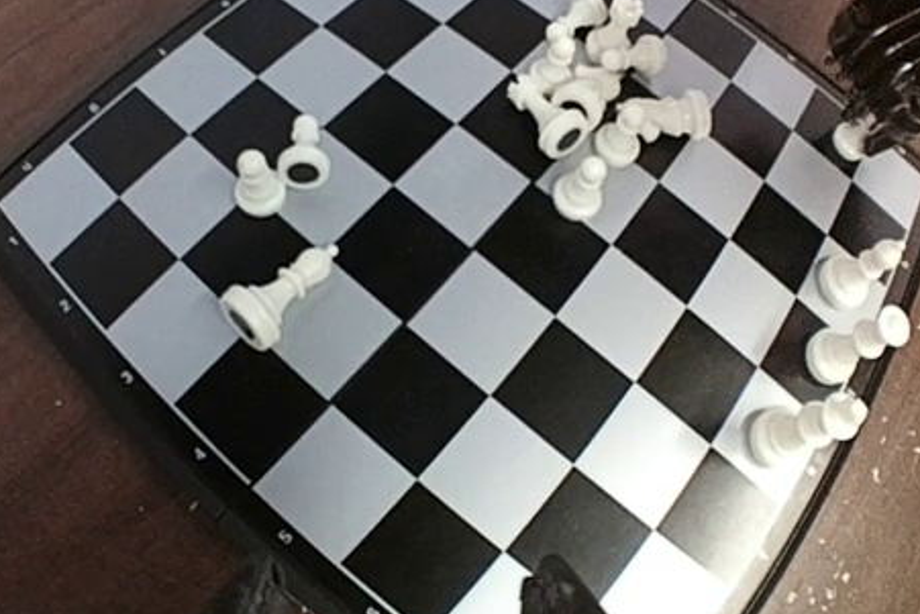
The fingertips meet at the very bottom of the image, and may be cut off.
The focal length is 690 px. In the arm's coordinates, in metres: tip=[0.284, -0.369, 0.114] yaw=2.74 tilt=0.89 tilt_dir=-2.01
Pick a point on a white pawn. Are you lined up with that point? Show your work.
White pawn: at (835, 353)
Where the gripper would land if lowered straight down: (389, 573)
Error right in the picture ≈ 0.141 m
Error up in the picture ≈ 0.057 m
Picture right, in the arm's axes = (cos(yaw), sin(yaw)) = (cos(2.74), sin(2.74)) = (-0.920, 0.391)
Picture up, in the arm's axes = (-sin(yaw), cos(yaw)) = (-0.391, -0.920)
Move = error right · picture right + error up · picture up = 0.141 · (-0.920, 0.391) + 0.057 · (-0.391, -0.920) = (-0.152, 0.003) m
Target = tip + move = (0.284, -0.369) + (-0.152, 0.003) = (0.132, -0.366) m
Distance to move = √((-0.152)² + 0.003²) = 0.152 m
Lined up (within 0.02 m)? 0.152 ≥ 0.02, so no
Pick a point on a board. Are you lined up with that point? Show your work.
Board: at (513, 384)
Where the gripper would land if lowered straight down: (389, 573)
Error right in the picture ≈ 0.034 m
Error up in the picture ≈ 0.053 m
Picture right, in the arm's axes = (cos(yaw), sin(yaw)) = (cos(2.74), sin(2.74)) = (-0.920, 0.391)
Picture up, in the arm's axes = (-sin(yaw), cos(yaw)) = (-0.391, -0.920)
Move = error right · picture right + error up · picture up = 0.034 · (-0.920, 0.391) + 0.053 · (-0.391, -0.920) = (-0.052, -0.035) m
Target = tip + move = (0.284, -0.369) + (-0.052, -0.035) = (0.232, -0.404) m
Distance to move = √((-0.052)² + (-0.035)²) = 0.063 m
Lined up (within 0.02 m)? 0.063 ≥ 0.02, so no
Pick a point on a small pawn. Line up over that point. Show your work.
Small pawn: at (576, 192)
Where the gripper would land if lowered straight down: (389, 573)
Error right in the picture ≈ 0.057 m
Error up in the picture ≈ 0.112 m
Picture right, in the arm's axes = (cos(yaw), sin(yaw)) = (cos(2.74), sin(2.74)) = (-0.920, 0.391)
Picture up, in the arm's axes = (-sin(yaw), cos(yaw)) = (-0.391, -0.920)
Move = error right · picture right + error up · picture up = 0.057 · (-0.920, 0.391) + 0.112 · (-0.391, -0.920) = (-0.096, -0.081) m
Target = tip + move = (0.284, -0.369) + (-0.096, -0.081) = (0.188, -0.450) m
Distance to move = √((-0.096)² + (-0.081)²) = 0.126 m
Lined up to begin with (within 0.02 m)? 0.126 ≥ 0.02, so no
